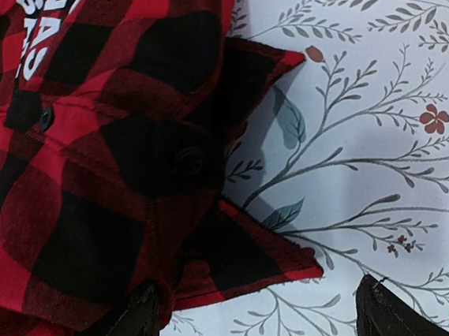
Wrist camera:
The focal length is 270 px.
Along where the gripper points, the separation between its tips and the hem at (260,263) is 21 mm.
